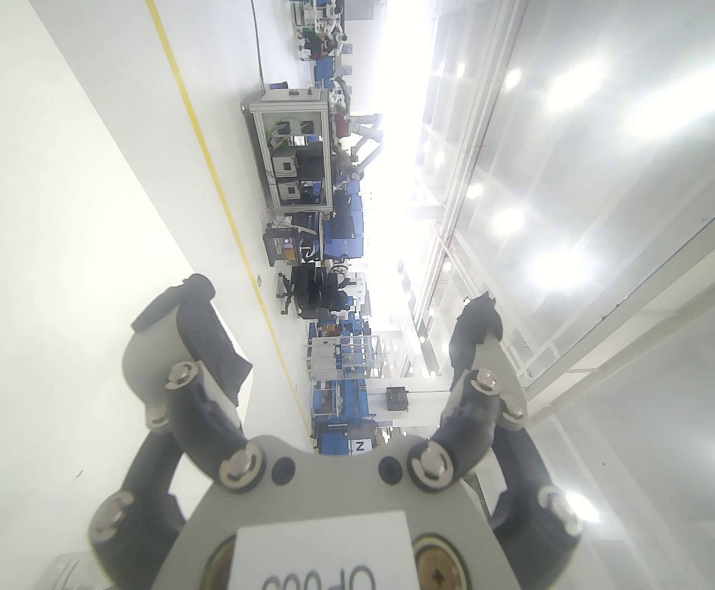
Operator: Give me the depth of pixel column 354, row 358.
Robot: 20.6 feet.
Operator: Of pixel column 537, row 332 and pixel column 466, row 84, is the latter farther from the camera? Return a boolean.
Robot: True
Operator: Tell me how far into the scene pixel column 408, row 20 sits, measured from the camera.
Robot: 16.7 feet.
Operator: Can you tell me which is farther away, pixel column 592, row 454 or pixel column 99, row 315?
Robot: Pixel column 592, row 454.
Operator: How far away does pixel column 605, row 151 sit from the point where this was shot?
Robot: 10.8 feet.
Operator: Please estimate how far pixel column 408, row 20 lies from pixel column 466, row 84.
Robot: 5.7 feet.
